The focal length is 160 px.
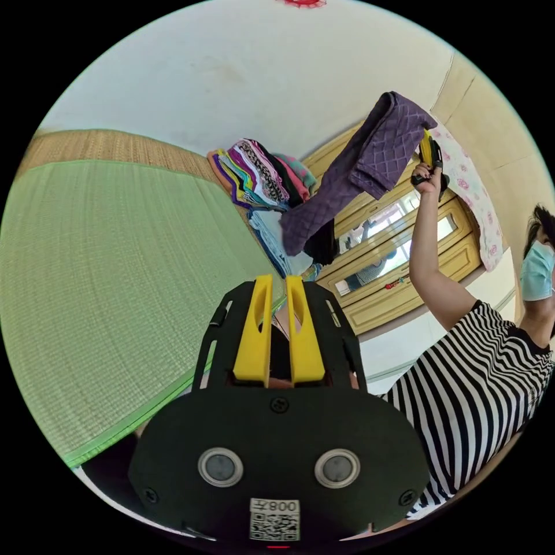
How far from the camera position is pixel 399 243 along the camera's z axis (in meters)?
1.645

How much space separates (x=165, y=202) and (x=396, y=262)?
2307 millimetres

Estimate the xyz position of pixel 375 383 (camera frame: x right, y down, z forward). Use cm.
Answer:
(164.5, 175.0, 221.3)

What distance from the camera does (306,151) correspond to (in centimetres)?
164.9

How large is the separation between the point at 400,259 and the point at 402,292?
0.424 m

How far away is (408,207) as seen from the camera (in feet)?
4.842

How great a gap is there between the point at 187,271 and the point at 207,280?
3.48 inches

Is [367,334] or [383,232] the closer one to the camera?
[383,232]

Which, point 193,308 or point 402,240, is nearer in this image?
point 193,308

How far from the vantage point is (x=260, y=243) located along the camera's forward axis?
3.481ft

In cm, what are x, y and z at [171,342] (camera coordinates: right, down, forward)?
(-31.0, 17.0, 38.3)

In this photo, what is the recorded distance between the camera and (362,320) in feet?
6.973

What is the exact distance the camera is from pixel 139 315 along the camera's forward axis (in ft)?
1.094

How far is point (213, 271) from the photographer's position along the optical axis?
2.105 feet

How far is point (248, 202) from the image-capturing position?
3.597 ft

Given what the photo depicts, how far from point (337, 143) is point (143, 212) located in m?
2.195

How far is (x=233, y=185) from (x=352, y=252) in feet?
5.170

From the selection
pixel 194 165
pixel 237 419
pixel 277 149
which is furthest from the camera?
pixel 277 149

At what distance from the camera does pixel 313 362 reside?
0.067m

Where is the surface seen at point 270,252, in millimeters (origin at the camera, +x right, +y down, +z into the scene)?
(-69, -198, 1053)

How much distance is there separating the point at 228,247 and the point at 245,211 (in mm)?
473

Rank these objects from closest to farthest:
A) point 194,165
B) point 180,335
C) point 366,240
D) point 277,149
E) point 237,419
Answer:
1. point 237,419
2. point 180,335
3. point 194,165
4. point 277,149
5. point 366,240
